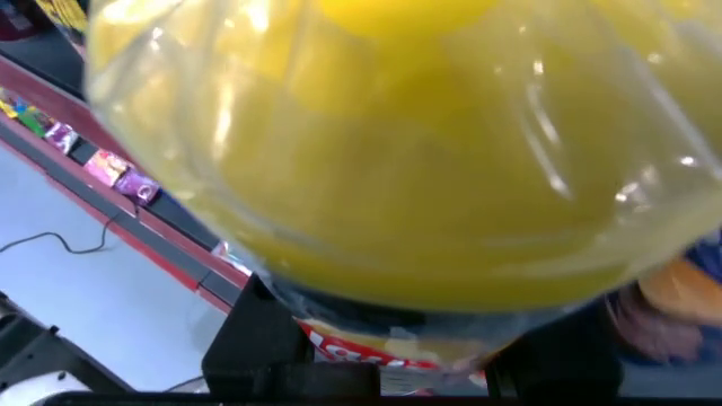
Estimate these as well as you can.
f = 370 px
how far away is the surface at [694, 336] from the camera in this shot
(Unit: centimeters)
18.5 centimeters
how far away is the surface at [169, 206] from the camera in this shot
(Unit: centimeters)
80.6 centimeters
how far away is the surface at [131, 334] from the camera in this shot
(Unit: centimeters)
117.6 centimeters
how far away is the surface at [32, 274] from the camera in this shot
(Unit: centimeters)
132.0 centimeters
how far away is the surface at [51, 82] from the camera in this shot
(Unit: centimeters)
41.1 centimeters
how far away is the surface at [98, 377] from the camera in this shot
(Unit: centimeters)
40.6 centimeters
